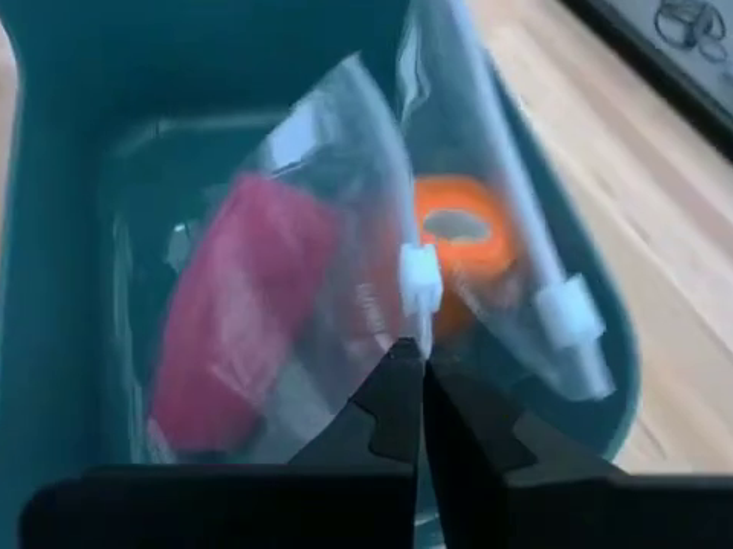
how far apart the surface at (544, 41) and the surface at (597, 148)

127 mm

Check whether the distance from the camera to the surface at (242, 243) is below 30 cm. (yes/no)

yes

